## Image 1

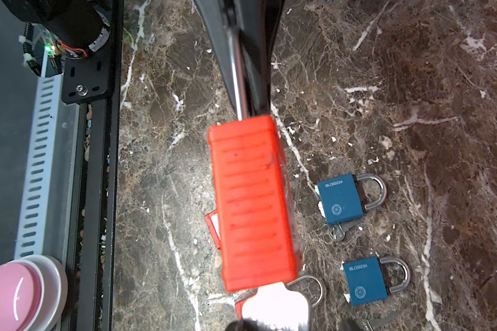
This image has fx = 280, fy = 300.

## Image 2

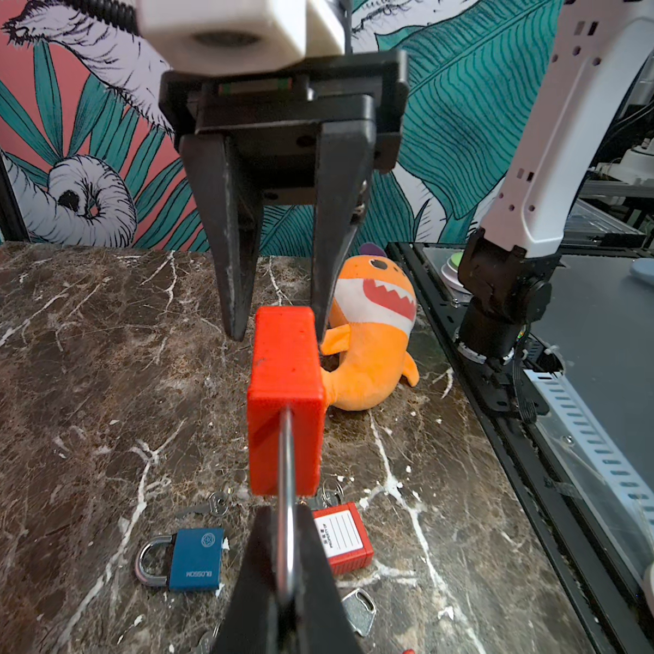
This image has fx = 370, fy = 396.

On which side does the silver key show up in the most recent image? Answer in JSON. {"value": "left"}
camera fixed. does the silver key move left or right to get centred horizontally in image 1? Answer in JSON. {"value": "left"}
